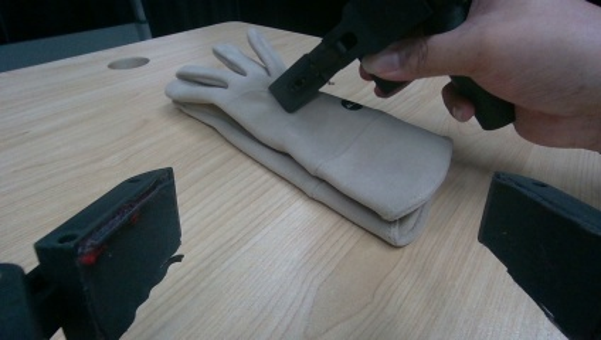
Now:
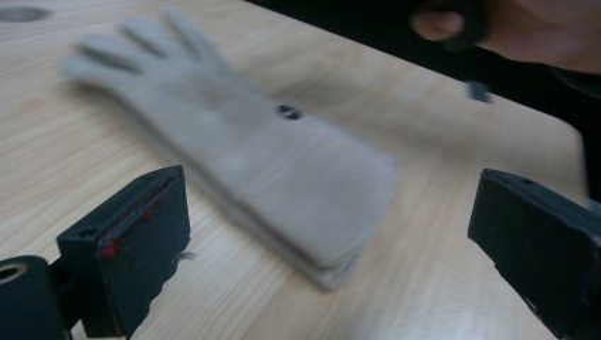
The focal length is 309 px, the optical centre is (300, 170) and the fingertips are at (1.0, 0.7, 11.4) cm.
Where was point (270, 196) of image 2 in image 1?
[340, 167]
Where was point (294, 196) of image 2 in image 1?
[360, 167]
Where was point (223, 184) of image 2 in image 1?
[300, 162]
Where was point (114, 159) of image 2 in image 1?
[207, 157]
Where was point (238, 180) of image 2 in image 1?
[314, 156]
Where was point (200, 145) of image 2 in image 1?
[280, 134]
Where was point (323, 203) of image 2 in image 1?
[386, 170]
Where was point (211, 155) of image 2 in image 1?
[290, 141]
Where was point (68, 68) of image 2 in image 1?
[169, 92]
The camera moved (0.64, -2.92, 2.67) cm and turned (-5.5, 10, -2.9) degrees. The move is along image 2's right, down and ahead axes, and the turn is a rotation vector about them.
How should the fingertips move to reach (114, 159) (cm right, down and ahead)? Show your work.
In image 1: (207, 157)
Lens distortion: small
Corrected for the turn = (207, 157) rotated by (5.5, -10, 2.9) degrees = (145, 118)
Disparity in y = 118 - 159 = -41 px
Pixels from centre = 118 - 170 = -52 px
Depth = (focal length · move down - pixels from centre · move ahead) / disparity = (309 · (-2.92) - (-52) · 2.67) / (-41) = (-902.28 - (-138.84)) / (-41) = -763.44 / (-41) = 18.6 cm
Right of the camera = (x - centre x) · depth / focal length = (114 - 300) · 18.6 / 309 = -11.2 cm
Down from the camera = (y - centre y) · depth / focal length = (159 - 170) · 18.6 / 309 = -0.7 cm
Offset = (right, down, depth) - fingertips = (-11.2, -0.7, 18.6) - (1.0, 0.7, 11.4) = (-12.2, -1.4, 7.2) cm
If I closed now, would that point be between the fingertips? no
